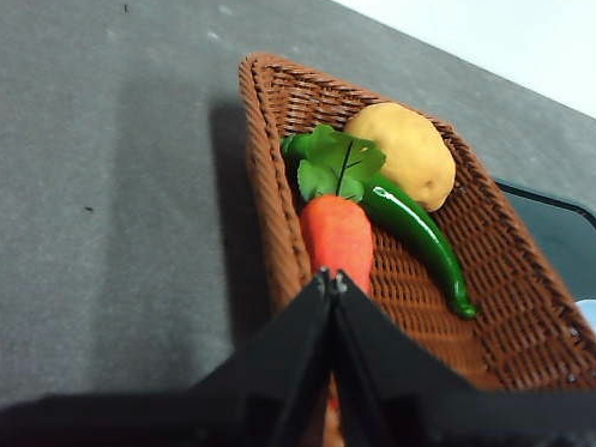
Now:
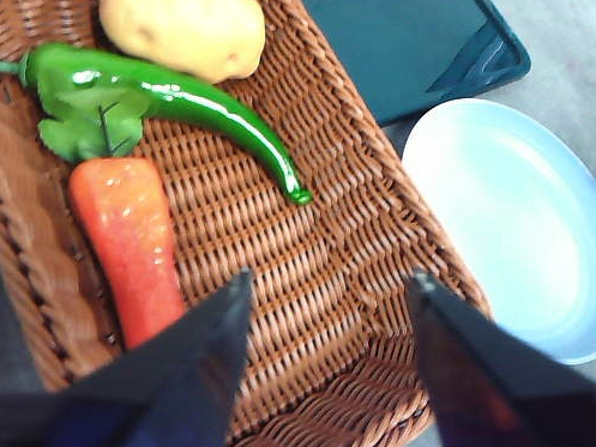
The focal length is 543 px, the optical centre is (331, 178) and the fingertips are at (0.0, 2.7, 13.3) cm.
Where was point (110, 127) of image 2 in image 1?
[344, 181]
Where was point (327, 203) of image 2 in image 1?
[491, 325]
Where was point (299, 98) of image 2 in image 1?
[474, 236]
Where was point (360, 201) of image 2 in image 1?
[527, 326]
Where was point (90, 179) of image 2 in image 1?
[324, 204]
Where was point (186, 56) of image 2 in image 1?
[399, 168]
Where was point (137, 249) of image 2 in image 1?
[346, 263]
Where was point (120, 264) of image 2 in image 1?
[332, 264]
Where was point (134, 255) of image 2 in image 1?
[345, 263]
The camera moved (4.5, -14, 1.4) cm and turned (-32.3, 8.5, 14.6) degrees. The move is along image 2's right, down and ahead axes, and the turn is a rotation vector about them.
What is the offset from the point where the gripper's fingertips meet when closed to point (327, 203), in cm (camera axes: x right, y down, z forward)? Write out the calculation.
In image 1: (491, 325)
Lens distortion: small
Corrected for the turn = (491, 325) rotated by (32.3, -8.5, -14.6) degrees = (400, -22)
Parallax in y = -22 - 203 = -225 px
Pixels from centre = -22 - 178 = -200 px
Depth = (focal length * move down - pixels from centre * move ahead) / parallax = (543 * (-14) - (-200) * 1.4) / (-225) = (-7602 - (-280)) / (-225) = -7322 / (-225) = 32.5 cm
Right of the camera = (x - centre x) * depth / focal length = (327 - 331) * 32.5 / 543 = -0.2 cm
Down from the camera = (y - centre y) * depth / focal length = (203 - 178) * 32.5 / 543 = 1.5 cm
Offset = (right, down, depth) - fingertips = (-0.2, 1.5, 32.5) - (0.0, 2.7, 13.3) = (-0.2, -1.2, 19.2) cm
If I closed now, would that point be between the fingertips? no
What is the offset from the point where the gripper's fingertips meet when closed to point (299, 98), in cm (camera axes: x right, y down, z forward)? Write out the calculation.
In image 1: (474, 236)
Lens distortion: small
Corrected for the turn = (474, 236) rotated by (32.3, -8.5, -14.6) degrees = (370, -116)
Parallax in y = -116 - 98 = -214 px
Pixels from centre = -116 - 178 = -294 px
Depth = (focal length * move down - pixels from centre * move ahead) / parallax = (543 * (-14) - (-294) * 1.4) / (-214) = (-7602 - (-411.6)) / (-214) = -7190.4 / (-214) = 33.6 cm
Right of the camera = (x - centre x) * depth / focal length = (299 - 331) * 33.6 / 543 = -2.0 cm
Down from the camera = (y - centre y) * depth / focal length = (98 - 178) * 33.6 / 543 = -5.0 cm
Offset = (right, down, depth) - fingertips = (-2.0, -5.0, 33.6) - (0.0, 2.7, 13.3) = (-2.0, -7.7, 20.3) cm
If I closed now, would that point be between the fingertips? no
